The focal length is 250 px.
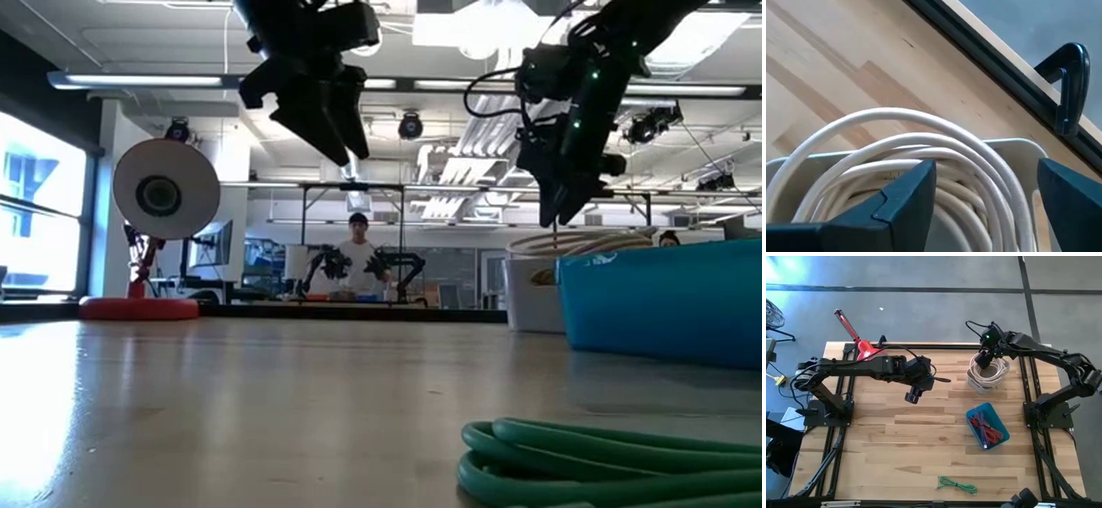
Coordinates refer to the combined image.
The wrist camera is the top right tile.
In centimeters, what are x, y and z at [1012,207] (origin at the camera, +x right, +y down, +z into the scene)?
(4.4, 4.6, 13.4)

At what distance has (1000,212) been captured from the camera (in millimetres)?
138

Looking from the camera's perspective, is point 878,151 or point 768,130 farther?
point 768,130

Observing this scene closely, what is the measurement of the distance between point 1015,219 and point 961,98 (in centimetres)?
15.1

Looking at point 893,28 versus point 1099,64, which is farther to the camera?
point 1099,64

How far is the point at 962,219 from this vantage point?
0.524ft

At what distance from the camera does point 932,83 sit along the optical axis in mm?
260

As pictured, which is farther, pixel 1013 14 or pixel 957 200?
pixel 1013 14

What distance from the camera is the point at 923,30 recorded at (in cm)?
26.7

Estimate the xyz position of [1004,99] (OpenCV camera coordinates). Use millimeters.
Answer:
(77, -29, 263)

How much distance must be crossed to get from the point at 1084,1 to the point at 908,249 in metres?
1.558

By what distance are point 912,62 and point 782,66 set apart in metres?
0.119

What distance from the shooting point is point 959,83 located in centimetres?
26.2

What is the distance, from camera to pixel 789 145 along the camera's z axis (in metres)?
0.242

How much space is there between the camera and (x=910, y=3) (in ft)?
0.884

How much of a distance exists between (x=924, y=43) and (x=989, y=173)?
17.4cm

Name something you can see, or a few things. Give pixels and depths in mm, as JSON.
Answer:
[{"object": "black frame rail", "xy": [1025, 86], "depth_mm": 248}, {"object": "clamp", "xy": [1070, 83], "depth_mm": 236}]

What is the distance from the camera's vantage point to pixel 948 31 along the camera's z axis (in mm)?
260
